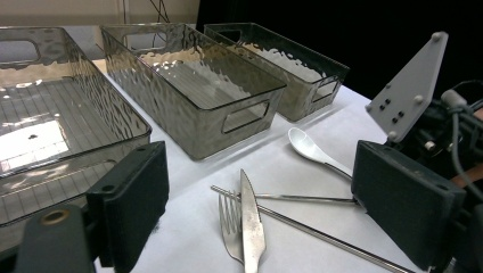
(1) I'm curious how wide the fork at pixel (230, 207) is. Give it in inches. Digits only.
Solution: 0.7
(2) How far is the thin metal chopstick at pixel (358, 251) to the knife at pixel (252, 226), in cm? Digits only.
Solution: 11.2
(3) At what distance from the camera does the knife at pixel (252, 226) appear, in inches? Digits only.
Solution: 9.2
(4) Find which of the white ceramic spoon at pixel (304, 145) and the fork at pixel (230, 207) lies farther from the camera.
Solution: white ceramic spoon
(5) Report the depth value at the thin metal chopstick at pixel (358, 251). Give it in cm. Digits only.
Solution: 24.7
